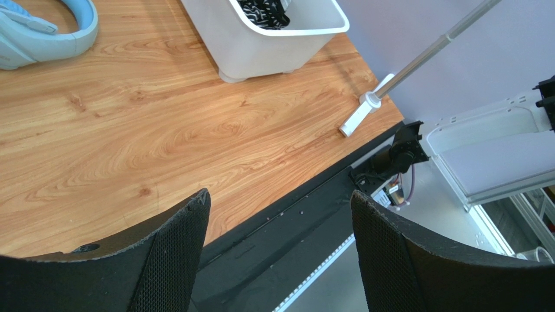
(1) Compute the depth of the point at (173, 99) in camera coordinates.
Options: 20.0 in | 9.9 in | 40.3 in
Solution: 20.0 in
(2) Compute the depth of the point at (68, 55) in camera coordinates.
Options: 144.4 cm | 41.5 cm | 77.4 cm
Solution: 41.5 cm
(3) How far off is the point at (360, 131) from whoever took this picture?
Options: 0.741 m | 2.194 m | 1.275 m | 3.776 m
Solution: 0.741 m
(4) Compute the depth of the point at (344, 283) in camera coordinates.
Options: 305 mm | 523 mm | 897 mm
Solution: 523 mm
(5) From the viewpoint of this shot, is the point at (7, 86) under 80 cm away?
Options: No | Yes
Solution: Yes
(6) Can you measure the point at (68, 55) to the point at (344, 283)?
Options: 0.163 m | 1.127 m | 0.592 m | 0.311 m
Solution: 0.592 m
